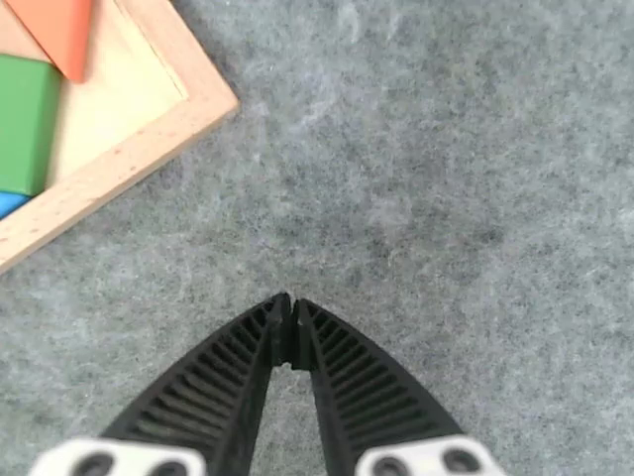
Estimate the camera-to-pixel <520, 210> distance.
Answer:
Close to 6 inches.
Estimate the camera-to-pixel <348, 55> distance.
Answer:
Close to 6 inches.
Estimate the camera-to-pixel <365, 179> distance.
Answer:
Close to 6 inches.
